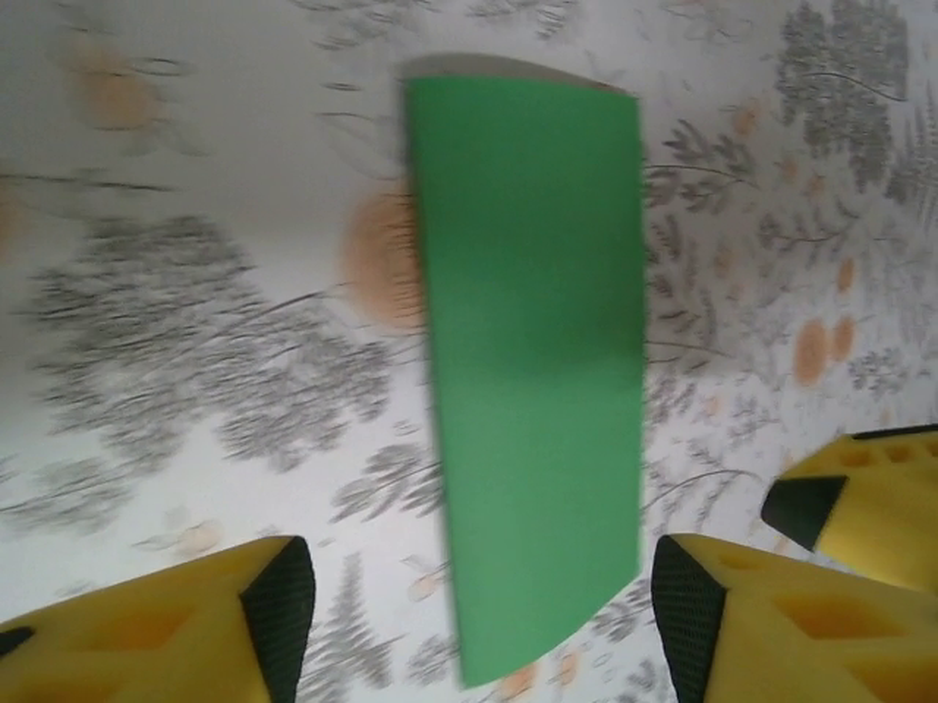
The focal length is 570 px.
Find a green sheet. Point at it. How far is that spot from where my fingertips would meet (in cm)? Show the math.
Where the fingertips would meet: pixel (485, 561), depth ≈ 9.4 cm
Green sheet: pixel (529, 164), depth ≈ 18.6 cm
Ahead = object depth - fingertip depth = 18.6 - 9.4 = 9.2 cm
Right of the fingertips ≈ 1.6 cm
Down from the fingertips ≈ -9.6 cm
Straight-line distance = sqrt(ahead^2 + right^2 + down^2) = sqrt(9.2^2 + 1.6^2 + (-9.6)^2) = 13.4 cm
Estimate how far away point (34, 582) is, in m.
0.123
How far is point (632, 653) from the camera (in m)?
0.258
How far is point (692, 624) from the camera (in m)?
0.080
